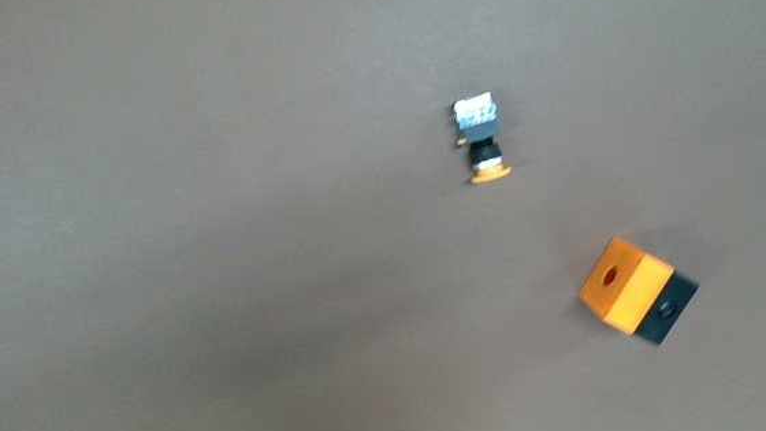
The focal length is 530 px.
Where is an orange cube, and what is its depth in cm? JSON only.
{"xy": [629, 288], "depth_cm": 48.7}
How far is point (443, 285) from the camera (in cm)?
54.6
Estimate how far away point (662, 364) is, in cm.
59.5
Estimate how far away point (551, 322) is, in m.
0.568
